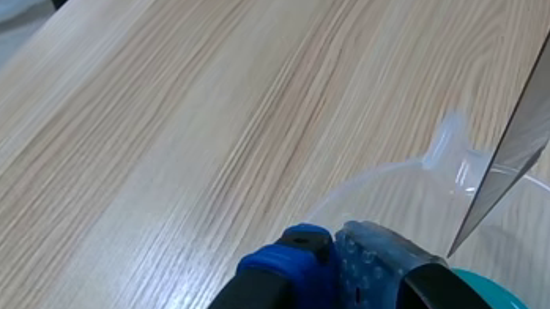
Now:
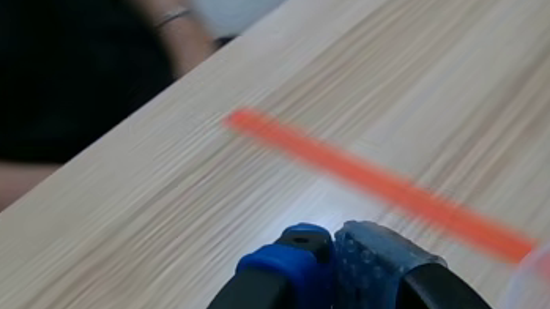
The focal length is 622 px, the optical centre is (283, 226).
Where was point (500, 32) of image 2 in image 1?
[205, 117]
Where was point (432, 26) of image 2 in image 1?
[128, 122]
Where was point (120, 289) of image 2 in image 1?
out of view
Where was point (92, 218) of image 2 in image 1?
out of view
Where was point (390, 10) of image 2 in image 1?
[79, 107]
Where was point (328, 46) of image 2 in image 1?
[5, 173]
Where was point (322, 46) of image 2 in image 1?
out of view
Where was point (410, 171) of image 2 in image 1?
out of view
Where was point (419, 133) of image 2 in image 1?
[115, 283]
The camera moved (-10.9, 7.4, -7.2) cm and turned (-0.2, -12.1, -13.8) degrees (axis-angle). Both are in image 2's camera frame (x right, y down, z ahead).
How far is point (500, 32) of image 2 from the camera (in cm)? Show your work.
In image 1: (205, 117)
Lens distortion: small
Corrected for the turn = (205, 117) rotated by (0.2, 12.1, 13.8) degrees = (364, 115)
Disparity in x = 364 − 500 = -136 px
Pixels from centre = 364 − 283 = 81 px
Depth = (focal length × move right − pixels from centre × move ahead) ÷ disparity = (622 × (-10.9) − 81 × (-7.2)) ÷ (-136) = (-6779.8 − (-583.2)) ÷ (-136) = -6196.6 ÷ (-136) = 45.6 cm
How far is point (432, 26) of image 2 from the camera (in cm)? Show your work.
In image 1: (128, 122)
Lens distortion: small
Corrected for the turn = (128, 122) rotated by (0.2, 12.1, 13.8) degrees = (290, 105)
Disparity in x = 290 − 432 = -142 px
Pixels from centre = 290 − 283 = 7 px
Depth = (focal length × move right − pixels from centre × move ahead) ÷ disparity = (622 × (-10.9) − 7 × (-7.2)) ÷ (-142) = (-6779.8 − (-50.4)) ÷ (-142) = -6729.4 ÷ (-142) = 47.4 cm
